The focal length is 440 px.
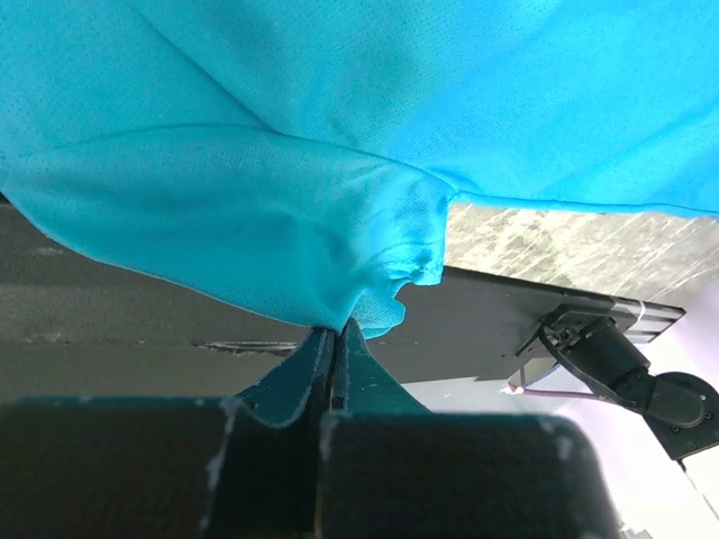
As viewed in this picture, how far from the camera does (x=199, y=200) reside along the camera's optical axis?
0.16 meters

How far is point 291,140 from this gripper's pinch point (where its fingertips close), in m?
0.07

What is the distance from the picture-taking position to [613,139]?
9.63 inches

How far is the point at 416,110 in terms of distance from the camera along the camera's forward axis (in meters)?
0.17

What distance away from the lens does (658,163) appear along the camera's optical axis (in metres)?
0.28

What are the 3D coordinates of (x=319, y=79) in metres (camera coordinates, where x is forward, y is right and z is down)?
(0.147, -0.013, -0.065)

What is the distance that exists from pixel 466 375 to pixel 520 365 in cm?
8.5

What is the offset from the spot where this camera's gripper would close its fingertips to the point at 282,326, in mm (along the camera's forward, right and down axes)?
(89, -35, 11)

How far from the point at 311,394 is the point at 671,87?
268 mm

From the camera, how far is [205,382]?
0.24 m

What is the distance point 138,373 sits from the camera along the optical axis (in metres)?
0.21

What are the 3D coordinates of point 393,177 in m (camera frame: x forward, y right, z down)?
(0.188, 0.015, -0.040)

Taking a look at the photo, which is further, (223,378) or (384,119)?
(223,378)

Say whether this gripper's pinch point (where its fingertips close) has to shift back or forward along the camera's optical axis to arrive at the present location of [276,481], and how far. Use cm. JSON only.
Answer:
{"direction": "back", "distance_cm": 9.5}

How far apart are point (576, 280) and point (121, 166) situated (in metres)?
0.36

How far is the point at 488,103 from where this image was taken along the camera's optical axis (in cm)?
18.6

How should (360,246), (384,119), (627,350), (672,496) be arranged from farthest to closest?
(672,496)
(627,350)
(360,246)
(384,119)

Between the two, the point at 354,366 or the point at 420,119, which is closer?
the point at 354,366

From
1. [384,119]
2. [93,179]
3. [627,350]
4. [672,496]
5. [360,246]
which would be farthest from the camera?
[672,496]

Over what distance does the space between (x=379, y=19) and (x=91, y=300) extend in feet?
0.49

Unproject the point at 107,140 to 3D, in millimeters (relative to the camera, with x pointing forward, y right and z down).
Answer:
(133, -77, -40)

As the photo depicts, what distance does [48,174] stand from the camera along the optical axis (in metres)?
0.13

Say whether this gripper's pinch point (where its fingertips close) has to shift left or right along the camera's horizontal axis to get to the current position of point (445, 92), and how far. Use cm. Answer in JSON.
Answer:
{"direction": "right", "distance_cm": 4.0}

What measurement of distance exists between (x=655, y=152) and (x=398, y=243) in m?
0.18

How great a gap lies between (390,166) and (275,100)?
58 mm

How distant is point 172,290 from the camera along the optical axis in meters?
0.19

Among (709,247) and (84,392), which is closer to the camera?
(84,392)
